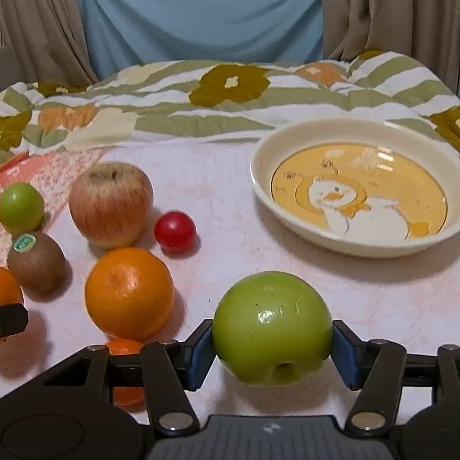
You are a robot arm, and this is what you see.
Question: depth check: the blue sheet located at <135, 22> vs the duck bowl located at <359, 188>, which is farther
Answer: The blue sheet.

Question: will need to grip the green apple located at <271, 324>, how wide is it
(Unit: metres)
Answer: 0.047 metres.

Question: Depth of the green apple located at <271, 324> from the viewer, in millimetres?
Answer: 116 millimetres.

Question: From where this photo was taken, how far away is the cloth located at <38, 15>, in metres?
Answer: 0.931 metres.

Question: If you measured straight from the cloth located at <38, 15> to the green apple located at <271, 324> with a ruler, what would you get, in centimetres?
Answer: 176.3 centimetres.

